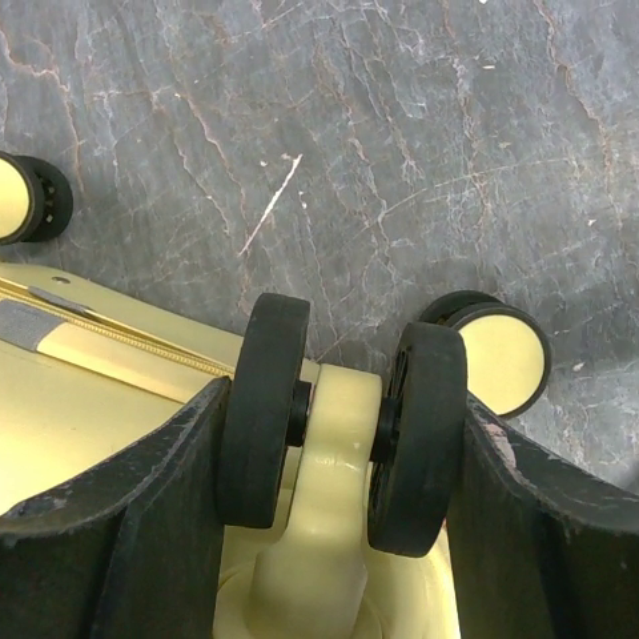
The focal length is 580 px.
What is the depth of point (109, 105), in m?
0.353
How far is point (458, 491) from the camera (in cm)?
12.4
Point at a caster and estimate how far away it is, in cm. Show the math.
Position in the image: (5, 192)
Edges: (7, 153), (7, 244)
Size in the image = 244 − 153 = 91 px
Actual size ≈ 5.2 cm
Distance = focal length × actual size / size in the image = 580 × 5.2 / 91 = 33.1 cm
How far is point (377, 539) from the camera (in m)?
0.126
